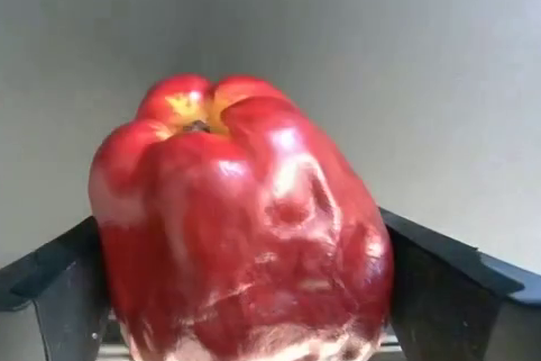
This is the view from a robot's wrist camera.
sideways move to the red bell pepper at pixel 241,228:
left 0.6 centimeters
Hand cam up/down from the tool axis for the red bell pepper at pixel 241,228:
up
